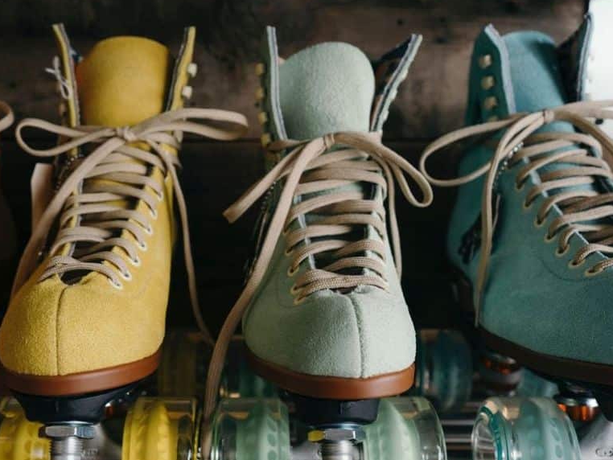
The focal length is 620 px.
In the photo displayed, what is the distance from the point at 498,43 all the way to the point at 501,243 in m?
0.16

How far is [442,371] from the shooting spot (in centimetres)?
54

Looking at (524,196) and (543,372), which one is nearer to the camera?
(543,372)

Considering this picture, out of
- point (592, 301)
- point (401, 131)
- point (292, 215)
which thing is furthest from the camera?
point (401, 131)

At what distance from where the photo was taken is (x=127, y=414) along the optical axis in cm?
43

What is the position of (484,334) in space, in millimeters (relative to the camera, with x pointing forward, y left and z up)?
(469, -137, -80)

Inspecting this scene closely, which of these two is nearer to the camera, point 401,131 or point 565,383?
point 565,383

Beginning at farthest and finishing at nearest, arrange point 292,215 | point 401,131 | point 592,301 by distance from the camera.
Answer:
point 401,131, point 292,215, point 592,301

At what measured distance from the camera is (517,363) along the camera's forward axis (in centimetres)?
48

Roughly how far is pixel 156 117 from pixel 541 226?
0.99ft

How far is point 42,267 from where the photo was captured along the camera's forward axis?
42 centimetres

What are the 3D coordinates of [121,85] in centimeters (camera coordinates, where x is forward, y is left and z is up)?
(50, 14, 11)

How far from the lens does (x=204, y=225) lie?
65 centimetres

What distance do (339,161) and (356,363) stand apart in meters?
0.18

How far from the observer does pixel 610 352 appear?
356 millimetres

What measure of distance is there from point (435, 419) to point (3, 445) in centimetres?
30

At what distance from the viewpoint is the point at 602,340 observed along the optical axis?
361 millimetres

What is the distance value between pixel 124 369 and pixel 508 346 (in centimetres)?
26

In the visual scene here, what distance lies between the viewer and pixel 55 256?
0.42 metres

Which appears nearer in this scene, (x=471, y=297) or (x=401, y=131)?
(x=471, y=297)

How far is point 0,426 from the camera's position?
1.40ft

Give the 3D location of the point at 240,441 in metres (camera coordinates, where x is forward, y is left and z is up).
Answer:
(0.41, 0.04, -0.14)

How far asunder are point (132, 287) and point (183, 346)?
138 millimetres
